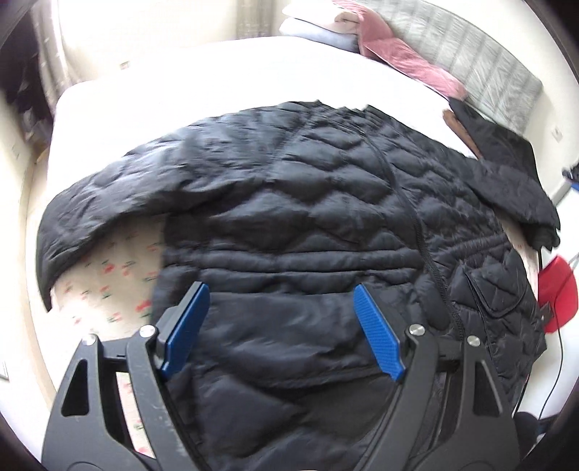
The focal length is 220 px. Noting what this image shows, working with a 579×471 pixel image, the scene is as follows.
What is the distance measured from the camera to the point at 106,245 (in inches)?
7.45

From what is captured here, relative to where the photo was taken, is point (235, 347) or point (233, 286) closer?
point (235, 347)

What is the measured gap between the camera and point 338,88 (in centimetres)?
55.1

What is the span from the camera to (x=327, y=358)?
141mm

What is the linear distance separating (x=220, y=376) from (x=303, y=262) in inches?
4.82

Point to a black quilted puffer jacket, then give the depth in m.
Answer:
(308,203), 0.228 m

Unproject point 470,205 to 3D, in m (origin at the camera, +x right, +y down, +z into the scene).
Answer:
(0.329, -0.040, 0.278)

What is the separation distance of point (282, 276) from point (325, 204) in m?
0.089

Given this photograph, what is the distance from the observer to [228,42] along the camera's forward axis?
86.6 centimetres

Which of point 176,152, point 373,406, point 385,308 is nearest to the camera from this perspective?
point 385,308

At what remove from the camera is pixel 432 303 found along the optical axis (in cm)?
18.4

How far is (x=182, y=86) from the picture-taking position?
0.485 metres

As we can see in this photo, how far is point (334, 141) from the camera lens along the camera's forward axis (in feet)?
1.006

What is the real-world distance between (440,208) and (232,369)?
12.65 inches

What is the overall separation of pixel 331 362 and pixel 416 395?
0.112 meters

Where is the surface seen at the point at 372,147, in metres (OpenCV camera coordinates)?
(0.150, -0.131, 0.322)

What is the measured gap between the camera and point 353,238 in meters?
0.224

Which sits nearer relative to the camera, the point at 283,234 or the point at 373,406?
the point at 373,406
